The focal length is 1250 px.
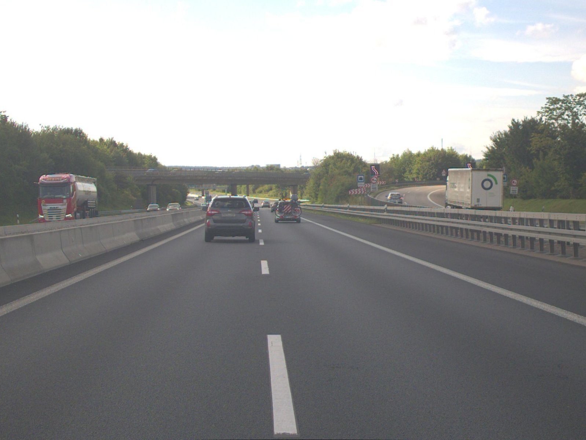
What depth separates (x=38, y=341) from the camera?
13.3m

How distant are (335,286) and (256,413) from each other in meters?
12.9

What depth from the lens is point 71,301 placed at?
18.4 m

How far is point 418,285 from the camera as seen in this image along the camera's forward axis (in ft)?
72.9

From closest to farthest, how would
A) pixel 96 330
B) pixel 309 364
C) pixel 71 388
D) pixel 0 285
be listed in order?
pixel 71 388 → pixel 309 364 → pixel 96 330 → pixel 0 285

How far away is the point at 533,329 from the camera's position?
14.8m

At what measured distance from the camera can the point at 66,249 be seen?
28.3m

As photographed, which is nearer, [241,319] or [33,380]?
[33,380]

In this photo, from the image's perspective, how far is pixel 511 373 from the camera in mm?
11138

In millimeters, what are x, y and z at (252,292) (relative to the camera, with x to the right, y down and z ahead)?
(-660, 1174, 20399)

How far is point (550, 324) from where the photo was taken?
15435mm

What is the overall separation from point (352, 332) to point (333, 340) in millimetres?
885

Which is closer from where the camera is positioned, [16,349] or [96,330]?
[16,349]

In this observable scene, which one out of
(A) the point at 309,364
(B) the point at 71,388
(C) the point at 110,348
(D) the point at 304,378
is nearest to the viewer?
(B) the point at 71,388

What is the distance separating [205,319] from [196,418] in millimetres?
7213

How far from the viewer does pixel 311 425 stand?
8458 mm

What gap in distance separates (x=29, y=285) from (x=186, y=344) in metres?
9.12

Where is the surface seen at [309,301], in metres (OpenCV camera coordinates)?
(0.25, 1.23, 18.99)

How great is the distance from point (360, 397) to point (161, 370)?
2.33 metres

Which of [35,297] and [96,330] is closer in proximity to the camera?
[96,330]

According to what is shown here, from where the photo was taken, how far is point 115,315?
643 inches

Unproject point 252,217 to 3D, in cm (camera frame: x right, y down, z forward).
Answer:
(-141, -9, 4434)

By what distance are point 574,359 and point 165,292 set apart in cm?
953
